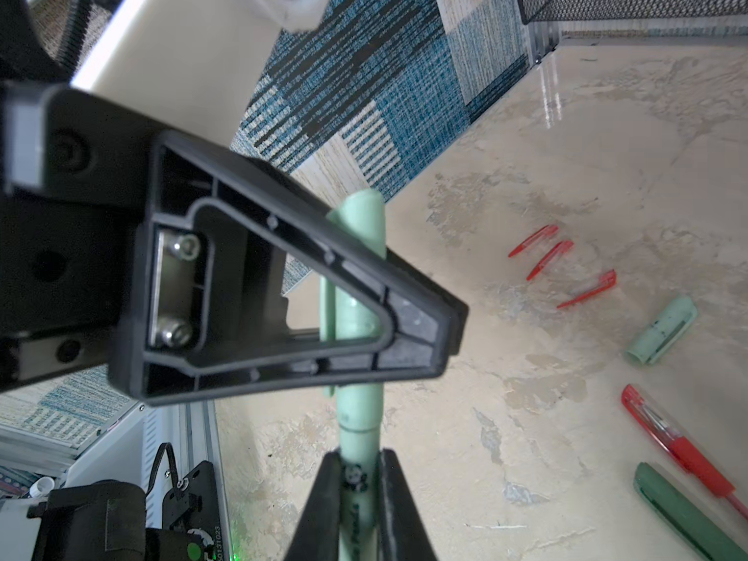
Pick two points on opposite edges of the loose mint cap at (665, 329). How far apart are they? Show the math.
Physical size ≈ 5.9 cm
Edges: (635, 362), (692, 301)
Size in the image = √((692 − 635)² + (362 − 301)²) = 83 px
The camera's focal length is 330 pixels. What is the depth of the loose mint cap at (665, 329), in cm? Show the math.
Distance = focal length × physical size ÷ size in the image = 330 × 5.9 ÷ 83 = 23.5 cm
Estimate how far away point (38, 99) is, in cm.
6.3
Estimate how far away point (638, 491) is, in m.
0.202
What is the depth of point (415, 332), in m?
0.078
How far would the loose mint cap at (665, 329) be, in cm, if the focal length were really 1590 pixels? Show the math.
Distance = focal length × physical size ÷ size in the image = 1590 × 5.9 ÷ 83 = 113.0 cm
